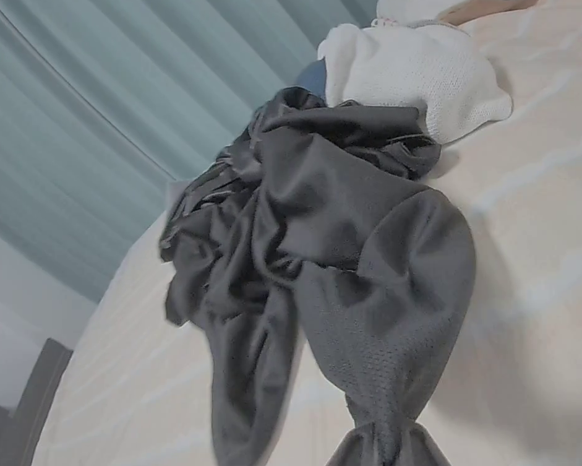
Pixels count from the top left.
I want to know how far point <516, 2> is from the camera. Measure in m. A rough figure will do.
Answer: Roughly 0.31 metres.
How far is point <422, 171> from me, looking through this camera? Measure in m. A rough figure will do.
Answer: Roughly 0.23 metres.
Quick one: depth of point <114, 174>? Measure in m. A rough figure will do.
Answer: Roughly 1.82 metres.
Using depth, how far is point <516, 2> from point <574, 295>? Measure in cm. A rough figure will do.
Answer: Roughly 44 centimetres.
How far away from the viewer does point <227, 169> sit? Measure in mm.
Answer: Roughly 369 millimetres.
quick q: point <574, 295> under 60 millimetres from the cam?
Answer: No.
